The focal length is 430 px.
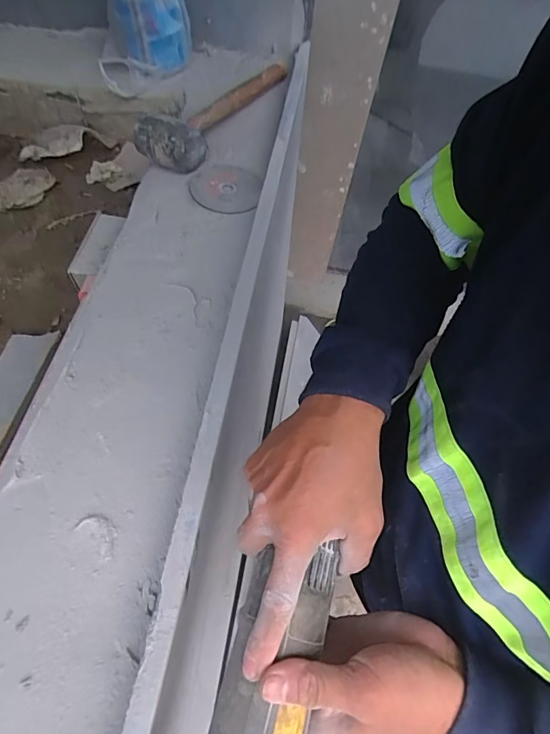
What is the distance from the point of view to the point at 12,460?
39.3cm

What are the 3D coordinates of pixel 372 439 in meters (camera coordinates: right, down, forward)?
(0.065, 0.048, 0.283)

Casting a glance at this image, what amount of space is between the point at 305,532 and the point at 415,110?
1.232m

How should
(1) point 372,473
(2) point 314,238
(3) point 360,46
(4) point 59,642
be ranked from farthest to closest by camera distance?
(2) point 314,238 → (3) point 360,46 → (4) point 59,642 → (1) point 372,473

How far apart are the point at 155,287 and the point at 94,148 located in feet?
1.613

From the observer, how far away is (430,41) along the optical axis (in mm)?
1022

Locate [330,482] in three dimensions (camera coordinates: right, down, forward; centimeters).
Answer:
(3.5, 7.3, 26.8)

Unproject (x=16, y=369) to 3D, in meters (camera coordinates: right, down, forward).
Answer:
(-0.340, 0.003, 0.562)

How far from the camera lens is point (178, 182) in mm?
616

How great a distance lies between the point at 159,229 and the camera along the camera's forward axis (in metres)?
0.557

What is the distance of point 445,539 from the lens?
278 mm

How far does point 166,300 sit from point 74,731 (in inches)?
15.22

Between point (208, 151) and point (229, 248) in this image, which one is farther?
point (208, 151)

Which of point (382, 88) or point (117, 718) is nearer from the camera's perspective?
point (117, 718)

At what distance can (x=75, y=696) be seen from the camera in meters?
0.303

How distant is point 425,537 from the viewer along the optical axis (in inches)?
11.64

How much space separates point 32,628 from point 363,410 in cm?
29.8

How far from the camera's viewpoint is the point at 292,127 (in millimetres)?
711

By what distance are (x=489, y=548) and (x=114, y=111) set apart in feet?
3.018

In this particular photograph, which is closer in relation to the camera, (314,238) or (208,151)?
(208,151)

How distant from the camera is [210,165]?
0.632m

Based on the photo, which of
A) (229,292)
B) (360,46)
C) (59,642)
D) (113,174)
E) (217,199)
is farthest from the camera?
(360,46)

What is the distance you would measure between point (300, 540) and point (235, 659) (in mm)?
88
